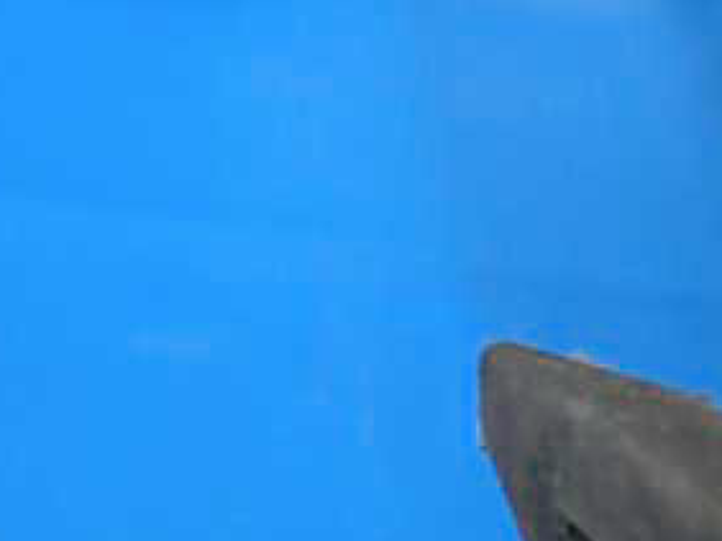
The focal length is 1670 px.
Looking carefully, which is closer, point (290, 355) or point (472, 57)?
point (290, 355)

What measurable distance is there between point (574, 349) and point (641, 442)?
0.465m

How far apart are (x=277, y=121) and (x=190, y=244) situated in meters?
0.086

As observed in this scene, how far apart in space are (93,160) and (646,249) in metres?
0.209

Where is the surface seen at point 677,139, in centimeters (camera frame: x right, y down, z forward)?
(12.9, -5.3, 69.2)

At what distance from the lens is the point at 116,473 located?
0.493 metres

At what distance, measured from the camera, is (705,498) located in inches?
4.15

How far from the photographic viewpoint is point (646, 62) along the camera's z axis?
28.87 inches

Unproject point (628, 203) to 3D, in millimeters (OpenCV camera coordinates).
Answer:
(103, -26, 651)

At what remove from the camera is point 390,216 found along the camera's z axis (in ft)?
2.018

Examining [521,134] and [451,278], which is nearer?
[451,278]

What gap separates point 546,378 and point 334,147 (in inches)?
19.85

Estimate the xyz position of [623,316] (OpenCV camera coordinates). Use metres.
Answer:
(0.093, 0.016, 0.599)

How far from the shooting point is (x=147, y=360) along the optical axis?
532 mm

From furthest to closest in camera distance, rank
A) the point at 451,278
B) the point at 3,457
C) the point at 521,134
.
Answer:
1. the point at 521,134
2. the point at 451,278
3. the point at 3,457

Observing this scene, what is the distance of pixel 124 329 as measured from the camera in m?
0.540

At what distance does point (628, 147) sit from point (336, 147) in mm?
124

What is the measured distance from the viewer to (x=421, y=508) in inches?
20.05

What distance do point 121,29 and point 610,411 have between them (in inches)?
22.31

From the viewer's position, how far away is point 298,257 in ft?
1.924

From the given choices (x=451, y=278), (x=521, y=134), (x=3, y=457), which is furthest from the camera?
(x=521, y=134)

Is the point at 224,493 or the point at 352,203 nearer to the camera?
the point at 224,493

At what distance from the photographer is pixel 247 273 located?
575 millimetres
